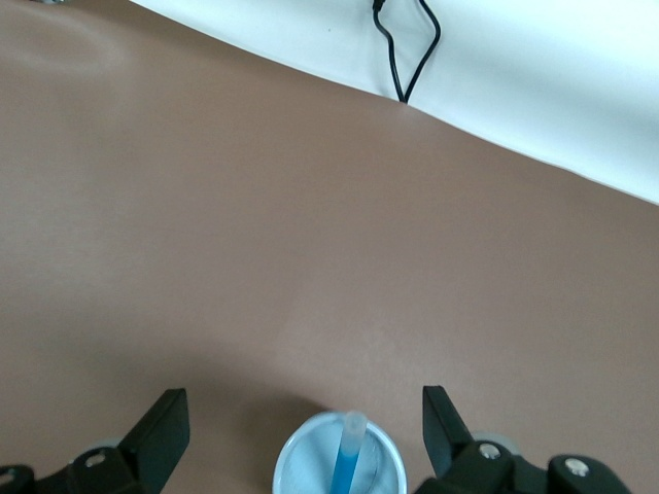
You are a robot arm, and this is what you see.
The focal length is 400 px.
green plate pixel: No green plate visible
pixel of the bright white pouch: Bright white pouch not found
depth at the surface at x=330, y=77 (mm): 485
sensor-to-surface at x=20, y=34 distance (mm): 477
